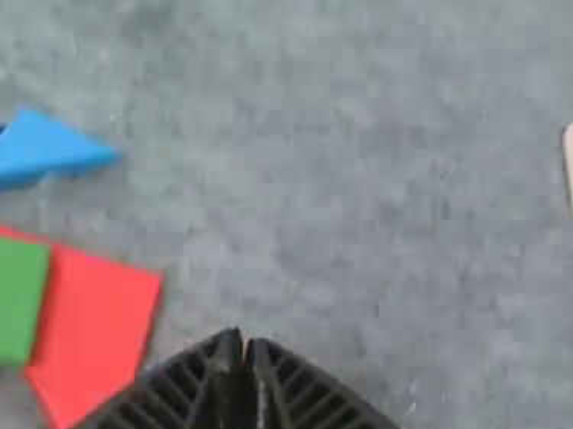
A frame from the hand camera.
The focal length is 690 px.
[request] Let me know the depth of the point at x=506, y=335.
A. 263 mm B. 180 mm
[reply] A.
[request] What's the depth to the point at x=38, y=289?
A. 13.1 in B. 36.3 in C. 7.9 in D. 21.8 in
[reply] C.
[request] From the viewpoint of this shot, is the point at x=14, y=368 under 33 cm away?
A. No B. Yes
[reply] B.
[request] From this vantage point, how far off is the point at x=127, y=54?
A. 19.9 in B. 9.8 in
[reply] B.
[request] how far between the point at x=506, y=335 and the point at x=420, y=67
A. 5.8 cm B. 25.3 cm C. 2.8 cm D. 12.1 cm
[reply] D.
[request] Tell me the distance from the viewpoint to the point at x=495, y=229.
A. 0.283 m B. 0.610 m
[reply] A.
